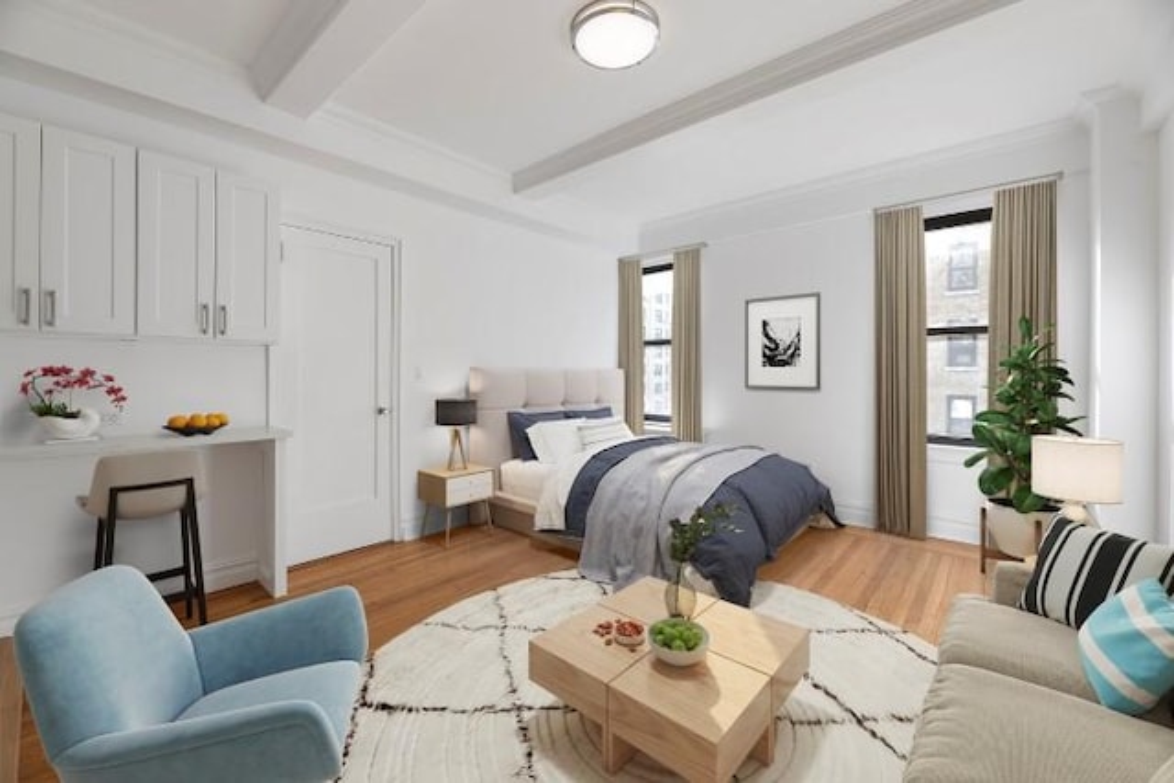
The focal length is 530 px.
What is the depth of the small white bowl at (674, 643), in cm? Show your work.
Edges: (648, 641), (708, 641)
Real span ≈ 19.8 cm
Apparent span = 708 − 648 = 60 px
Depth = focal length × real span / apparent span = 530 × 19.8 / 60 = 174.9 cm
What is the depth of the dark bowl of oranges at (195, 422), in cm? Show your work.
Edges: (162, 426), (229, 421)
Real span ≈ 36.4 cm
Apparent span = √((229 − 162)² + (426 − 421)²) = 67 px
Depth = focal length × real span / apparent span = 530 × 36.4 / 67 = 287.9 cm
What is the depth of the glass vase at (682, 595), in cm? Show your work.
Edges: (685, 563), (684, 619)
Real span ≈ 20.3 cm
Apparent span = √((685 − 684)² + (619 − 563)²) = 56 px
Depth = focal length × real span / apparent span = 530 × 20.3 / 56 = 192.1 cm
